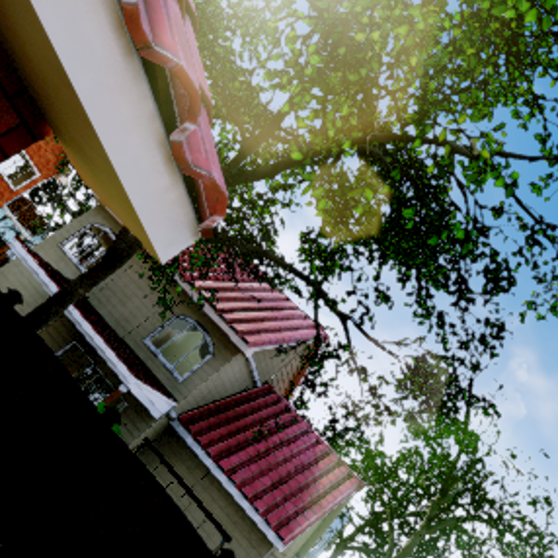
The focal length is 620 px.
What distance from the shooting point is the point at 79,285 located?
13.8 meters

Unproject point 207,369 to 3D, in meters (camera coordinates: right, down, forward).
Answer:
(-2.13, 2.89, 20.38)

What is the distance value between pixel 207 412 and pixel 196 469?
1.91 metres

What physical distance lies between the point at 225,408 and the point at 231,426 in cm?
96

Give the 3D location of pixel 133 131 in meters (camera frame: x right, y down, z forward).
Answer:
(-0.46, -0.48, 2.12)

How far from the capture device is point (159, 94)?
3.13 metres

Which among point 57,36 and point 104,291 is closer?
point 57,36

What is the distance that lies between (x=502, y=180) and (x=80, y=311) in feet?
43.0

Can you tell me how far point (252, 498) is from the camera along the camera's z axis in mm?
19126

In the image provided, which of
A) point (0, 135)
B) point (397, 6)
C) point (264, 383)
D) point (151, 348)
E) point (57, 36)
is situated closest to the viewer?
point (57, 36)

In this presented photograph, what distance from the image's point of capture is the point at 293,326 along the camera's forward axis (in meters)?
23.4

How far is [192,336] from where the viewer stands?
958 inches

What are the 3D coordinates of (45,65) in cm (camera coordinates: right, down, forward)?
(-67, -63, 197)

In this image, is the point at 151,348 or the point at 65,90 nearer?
the point at 65,90

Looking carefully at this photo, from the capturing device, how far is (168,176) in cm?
238

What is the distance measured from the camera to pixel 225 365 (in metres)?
20.4

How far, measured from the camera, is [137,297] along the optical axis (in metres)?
21.9

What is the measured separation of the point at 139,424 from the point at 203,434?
2.01 m

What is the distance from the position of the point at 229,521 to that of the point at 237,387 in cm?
477

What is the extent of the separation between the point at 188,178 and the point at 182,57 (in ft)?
3.12

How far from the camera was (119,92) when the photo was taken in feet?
6.48

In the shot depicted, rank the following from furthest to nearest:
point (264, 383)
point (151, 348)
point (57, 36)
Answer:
1. point (264, 383)
2. point (151, 348)
3. point (57, 36)

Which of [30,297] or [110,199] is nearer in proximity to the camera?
[110,199]
